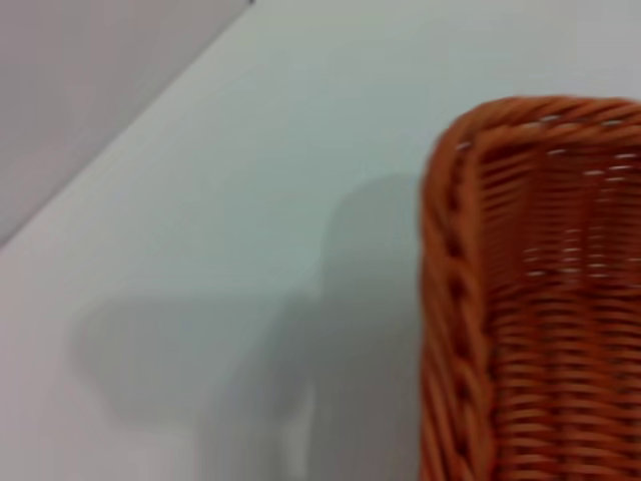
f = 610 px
Q1. does the camera sit more than 560 millimeters from the white tabletop at column 251, row 200
A1. No.

Q2. does the camera sit more than 400 millimeters from the spot at column 119, row 86
A2. No.

Q3. does the camera sit more than 230 millimeters from the spot at column 70, row 165
A3. Yes.

Q4. does the camera sit more than 200 millimeters from the spot at column 369, row 231
A4. Yes.

Q5. does the camera sit more than 120 millimeters from the spot at column 299, row 353
A5. Yes.

Q6. does the camera sit more than 200 millimeters from the spot at column 26, row 197
A6. Yes.

